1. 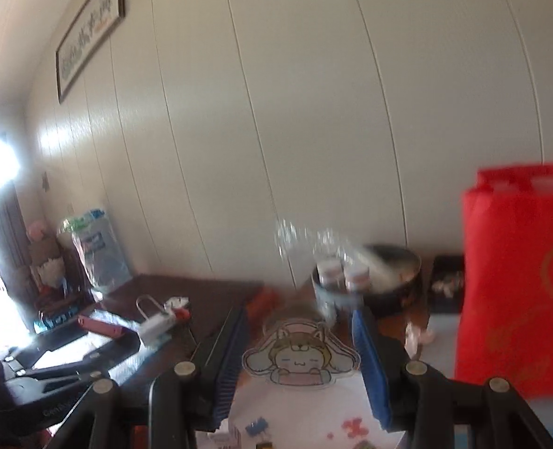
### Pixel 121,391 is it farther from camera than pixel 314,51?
no

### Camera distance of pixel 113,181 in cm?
141.3 centimetres

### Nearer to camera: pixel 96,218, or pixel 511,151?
pixel 511,151

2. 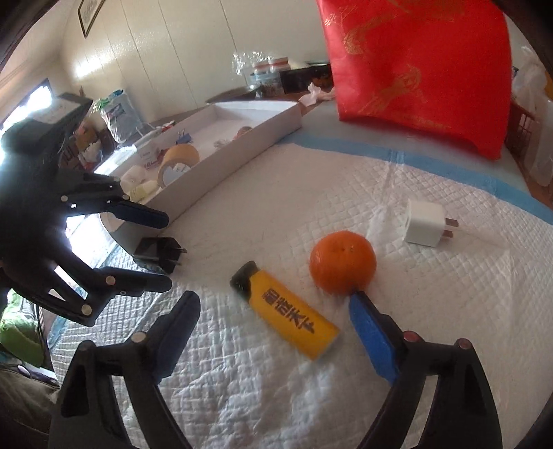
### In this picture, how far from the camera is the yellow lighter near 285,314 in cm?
11.6 centimetres

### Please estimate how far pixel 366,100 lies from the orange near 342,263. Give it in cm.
24.1 centimetres

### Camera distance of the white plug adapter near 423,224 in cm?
11.9 centimetres

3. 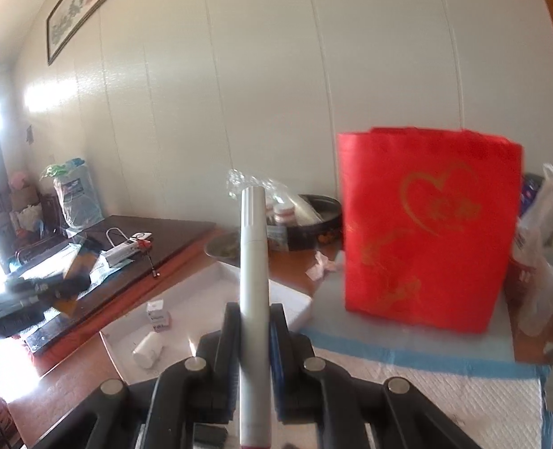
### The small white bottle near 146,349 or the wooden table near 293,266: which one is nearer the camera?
the small white bottle

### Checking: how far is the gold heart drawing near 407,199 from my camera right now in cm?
32.5 centimetres

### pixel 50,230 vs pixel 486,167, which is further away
pixel 50,230

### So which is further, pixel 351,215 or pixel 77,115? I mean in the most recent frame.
pixel 77,115

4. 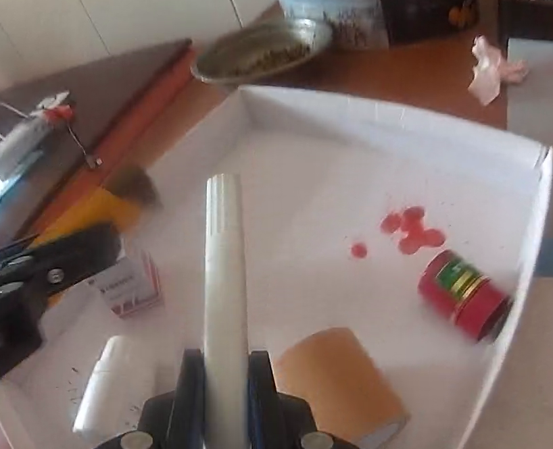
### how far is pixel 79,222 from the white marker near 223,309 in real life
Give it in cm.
6.9 centimetres

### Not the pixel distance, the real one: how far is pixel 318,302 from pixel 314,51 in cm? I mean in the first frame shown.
63.5 centimetres

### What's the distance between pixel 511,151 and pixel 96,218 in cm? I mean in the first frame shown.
187.5 centimetres

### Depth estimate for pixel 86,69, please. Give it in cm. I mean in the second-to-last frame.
118.8 centimetres

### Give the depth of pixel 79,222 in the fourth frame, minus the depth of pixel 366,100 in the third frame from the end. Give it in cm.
-8.1 centimetres

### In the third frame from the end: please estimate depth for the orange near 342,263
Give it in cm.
11.2 centimetres

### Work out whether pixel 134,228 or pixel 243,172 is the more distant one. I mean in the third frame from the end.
pixel 243,172

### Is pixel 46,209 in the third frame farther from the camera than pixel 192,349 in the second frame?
yes

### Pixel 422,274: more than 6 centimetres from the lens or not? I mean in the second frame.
yes

